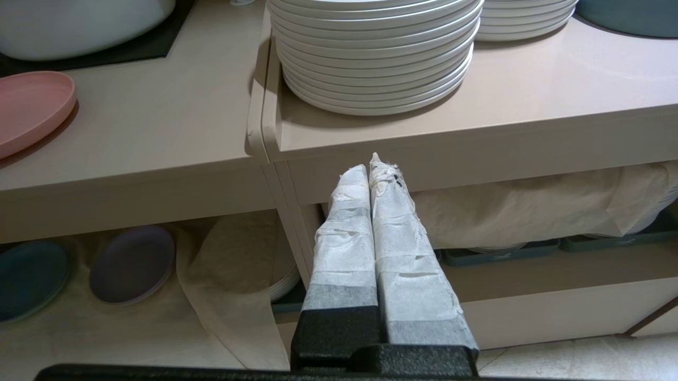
<question>How far back from the lens is the point at (285, 64)? A rough figure will do.</question>
<answer>39 centimetres</answer>
<question>does the point at (72, 113) sit closer to the lens than the point at (648, 212) does</question>
<answer>Yes</answer>
<question>What is the distance between the camera and the plate at (29, 108)? A rough figure will do.</question>
<answer>46 centimetres</answer>
